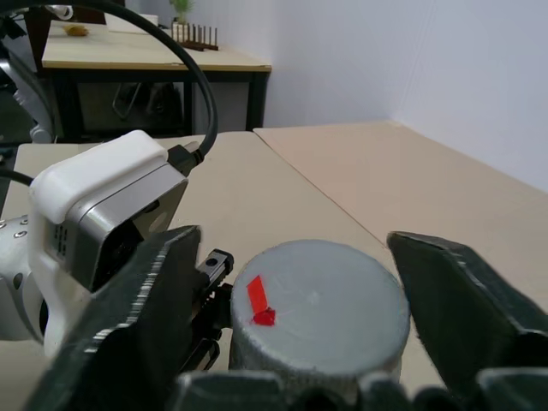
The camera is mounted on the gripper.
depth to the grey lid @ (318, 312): 81 millimeters
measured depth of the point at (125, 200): 110 millimeters
